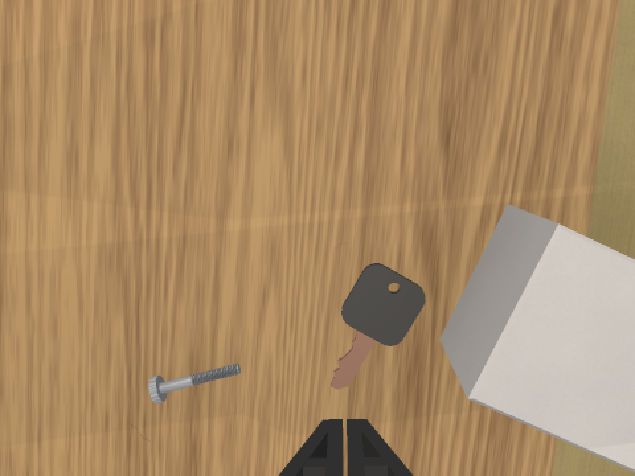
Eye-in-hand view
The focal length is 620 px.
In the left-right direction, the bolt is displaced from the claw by 5.5 centimetres left.
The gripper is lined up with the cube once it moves 6.3 centimetres right and 1.6 centimetres up.
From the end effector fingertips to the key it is 7.8 centimetres.
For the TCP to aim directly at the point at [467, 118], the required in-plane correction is 4.2 centimetres right and 7.6 centimetres up.
